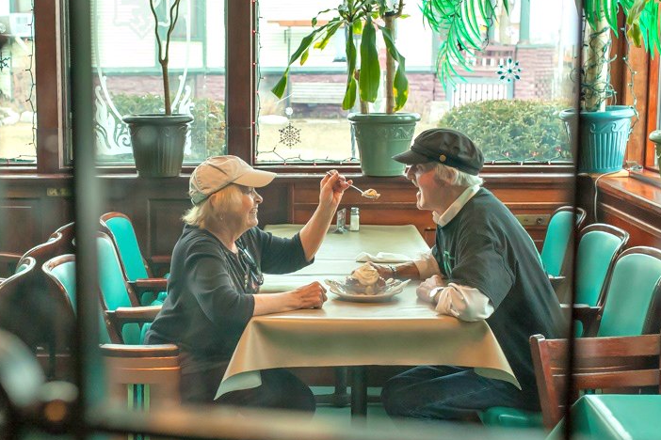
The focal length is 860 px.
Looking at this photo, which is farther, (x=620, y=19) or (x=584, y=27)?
(x=620, y=19)

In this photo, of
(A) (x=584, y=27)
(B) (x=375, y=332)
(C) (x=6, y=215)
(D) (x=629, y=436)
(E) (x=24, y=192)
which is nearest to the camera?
(A) (x=584, y=27)

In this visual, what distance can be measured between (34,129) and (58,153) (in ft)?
1.15

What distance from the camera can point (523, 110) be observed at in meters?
3.92

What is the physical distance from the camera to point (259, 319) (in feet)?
7.25

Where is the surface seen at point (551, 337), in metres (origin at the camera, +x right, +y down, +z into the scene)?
(0.61, 0.33, 2.40)

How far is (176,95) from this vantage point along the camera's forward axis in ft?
13.0

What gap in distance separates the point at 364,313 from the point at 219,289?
381 mm

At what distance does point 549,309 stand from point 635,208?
1.01 metres

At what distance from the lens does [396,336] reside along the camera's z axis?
2.18 meters

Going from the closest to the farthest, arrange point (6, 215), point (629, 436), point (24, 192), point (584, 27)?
point (584, 27)
point (6, 215)
point (629, 436)
point (24, 192)

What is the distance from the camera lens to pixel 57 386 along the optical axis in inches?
13.8

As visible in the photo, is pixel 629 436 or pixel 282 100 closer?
pixel 629 436

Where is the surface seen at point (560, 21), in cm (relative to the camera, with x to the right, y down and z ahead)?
(98, -85, 367)

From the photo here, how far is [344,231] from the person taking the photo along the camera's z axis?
3.40 metres

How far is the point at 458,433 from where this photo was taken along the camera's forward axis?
1.03 feet

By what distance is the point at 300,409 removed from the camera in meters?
2.40

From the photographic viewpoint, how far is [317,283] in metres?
2.25

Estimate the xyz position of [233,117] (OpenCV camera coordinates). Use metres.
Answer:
(-0.44, -0.46, 3.90)

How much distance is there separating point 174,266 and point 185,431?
2.05 m

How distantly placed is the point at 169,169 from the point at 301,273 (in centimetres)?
115

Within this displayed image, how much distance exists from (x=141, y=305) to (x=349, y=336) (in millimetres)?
1167

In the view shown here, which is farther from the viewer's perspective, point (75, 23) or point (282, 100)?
point (282, 100)
